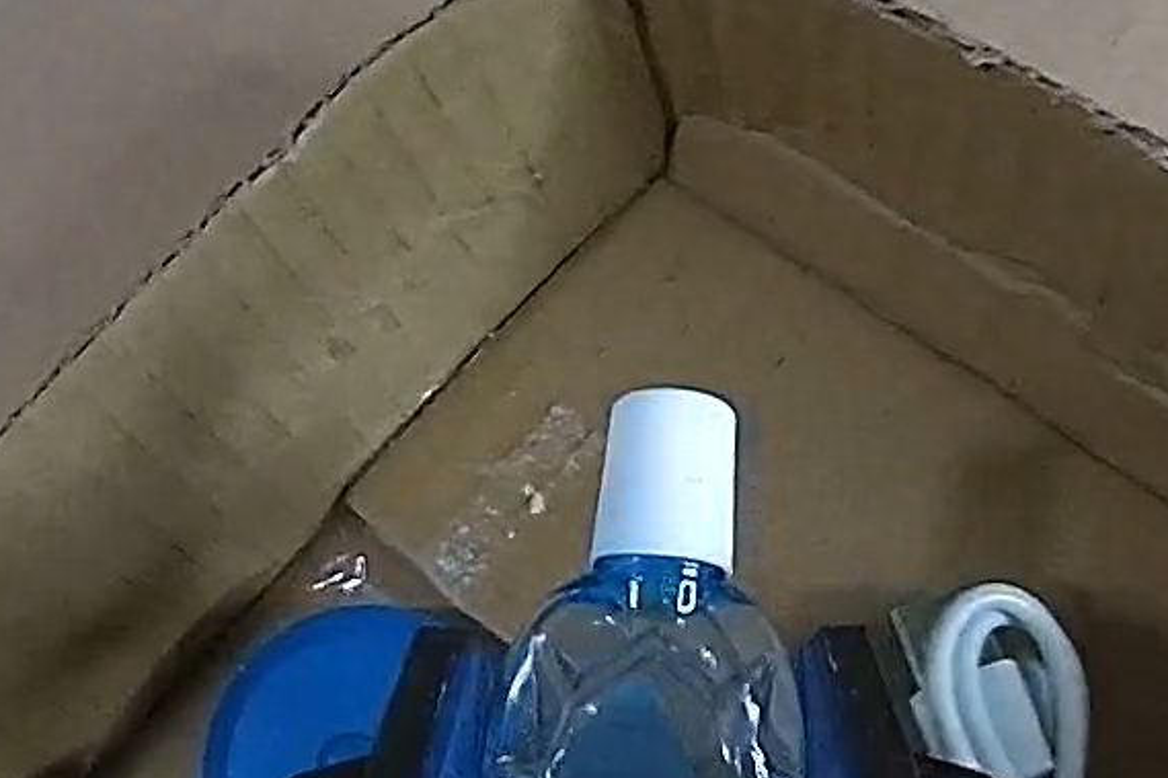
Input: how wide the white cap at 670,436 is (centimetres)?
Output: 1.3 cm
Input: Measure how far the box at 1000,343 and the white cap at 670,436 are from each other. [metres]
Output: 0.083 m
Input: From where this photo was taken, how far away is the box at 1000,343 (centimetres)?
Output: 18.7 cm
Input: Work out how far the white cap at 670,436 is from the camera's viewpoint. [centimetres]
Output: 12.3 cm
